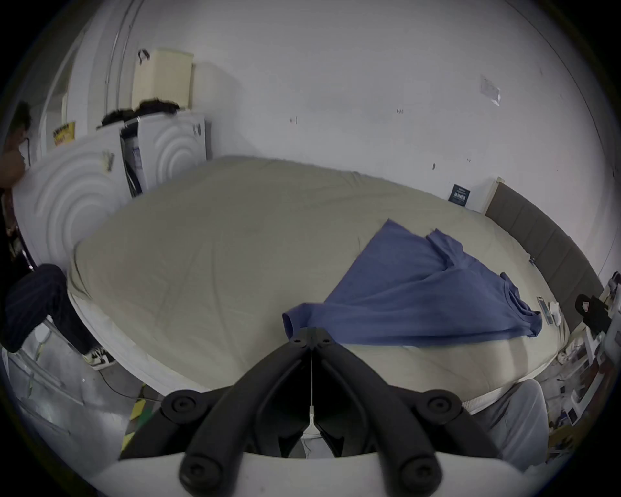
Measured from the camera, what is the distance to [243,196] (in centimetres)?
51.5

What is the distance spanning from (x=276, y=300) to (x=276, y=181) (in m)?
0.512

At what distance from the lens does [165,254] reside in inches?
11.54

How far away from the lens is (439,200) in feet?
2.937

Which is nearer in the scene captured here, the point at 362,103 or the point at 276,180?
the point at 276,180

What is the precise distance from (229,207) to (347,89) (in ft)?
3.316

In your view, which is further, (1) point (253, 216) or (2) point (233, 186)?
(2) point (233, 186)

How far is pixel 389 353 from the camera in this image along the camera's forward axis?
221mm

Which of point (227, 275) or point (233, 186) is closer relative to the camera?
point (227, 275)

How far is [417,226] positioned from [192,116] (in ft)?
4.258

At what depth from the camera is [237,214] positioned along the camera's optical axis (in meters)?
0.433

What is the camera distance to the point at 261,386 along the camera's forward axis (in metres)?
0.053

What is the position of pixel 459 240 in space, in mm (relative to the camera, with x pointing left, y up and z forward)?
(-531, 30, 519)

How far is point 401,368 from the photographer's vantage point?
7.98 inches

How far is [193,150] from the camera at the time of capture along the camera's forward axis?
2.948 ft

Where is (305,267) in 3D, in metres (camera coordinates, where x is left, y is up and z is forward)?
(0.009, -0.033, 0.330)

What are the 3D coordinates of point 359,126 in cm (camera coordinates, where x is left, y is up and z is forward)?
(-29.8, 75.7, 94.3)

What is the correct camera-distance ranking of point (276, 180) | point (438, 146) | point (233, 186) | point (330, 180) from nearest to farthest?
point (233, 186) → point (276, 180) → point (330, 180) → point (438, 146)

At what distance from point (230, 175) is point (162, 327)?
621mm

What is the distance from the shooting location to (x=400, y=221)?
0.535 m

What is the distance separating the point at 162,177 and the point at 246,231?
31.31 inches

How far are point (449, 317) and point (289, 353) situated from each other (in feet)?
1.083

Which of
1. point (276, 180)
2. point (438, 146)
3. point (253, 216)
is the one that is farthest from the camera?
point (438, 146)
